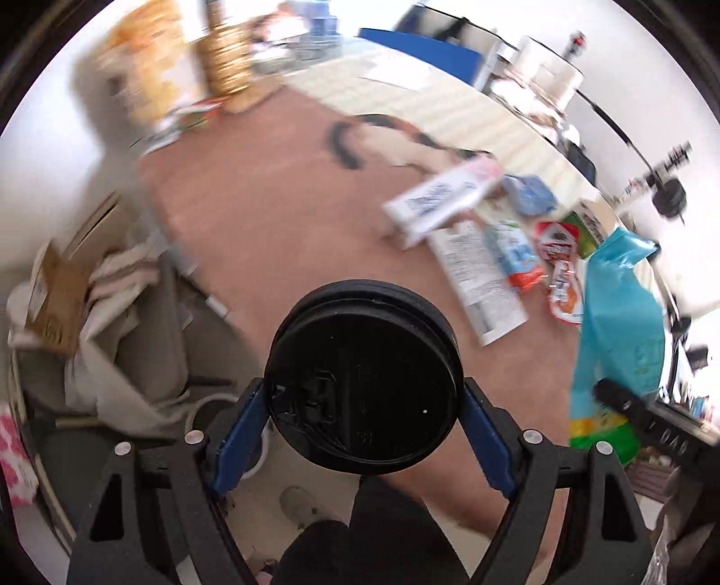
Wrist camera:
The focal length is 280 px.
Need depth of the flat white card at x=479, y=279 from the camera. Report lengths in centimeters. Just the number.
31.4
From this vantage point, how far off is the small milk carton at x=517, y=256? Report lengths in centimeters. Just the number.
29.0
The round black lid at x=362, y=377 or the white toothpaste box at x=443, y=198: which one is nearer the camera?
round black lid
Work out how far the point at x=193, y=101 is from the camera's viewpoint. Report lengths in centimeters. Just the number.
34.0
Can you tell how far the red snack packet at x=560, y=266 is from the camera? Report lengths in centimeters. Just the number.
31.8
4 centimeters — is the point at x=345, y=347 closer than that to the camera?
Nope
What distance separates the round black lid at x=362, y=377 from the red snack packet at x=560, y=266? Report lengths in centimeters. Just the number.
36.7
